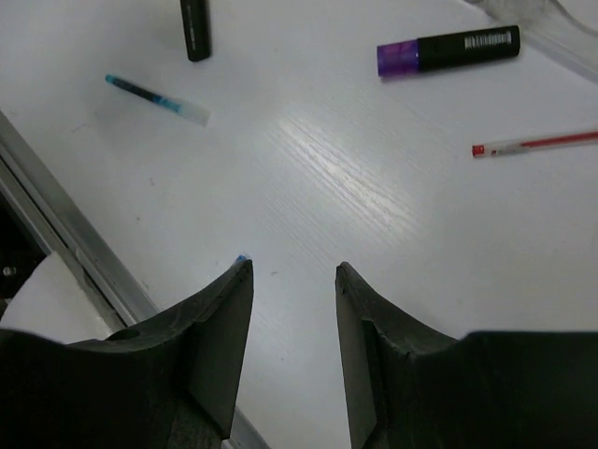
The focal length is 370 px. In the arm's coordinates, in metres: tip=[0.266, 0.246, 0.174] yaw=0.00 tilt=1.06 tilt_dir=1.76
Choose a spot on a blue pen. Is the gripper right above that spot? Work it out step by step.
Blue pen: pixel (193, 112)
Where the gripper would land: (363, 274)
Gap right in the picture: about -0.165 m
Gap up in the picture: about 0.159 m
Picture right, in the arm's axes = (cos(yaw), sin(yaw)) = (cos(0.00), sin(0.00)) = (1.000, 0.000)
Picture up, in the arm's axes = (-sin(yaw), cos(yaw)) = (0.000, 1.000)
Move = gap right * picture right + gap up * picture up = -0.165 * (1.000, 0.000) + 0.159 * (0.000, 1.000) = (-0.165, 0.159) m
New position = tip + move = (0.266, 0.246) + (-0.165, 0.159) = (0.101, 0.405) m
Distance to move = sqrt((-0.165)^2 + 0.159^2) = 0.229 m
Lined up (within 0.02 m)? 0.229 >= 0.02, so no
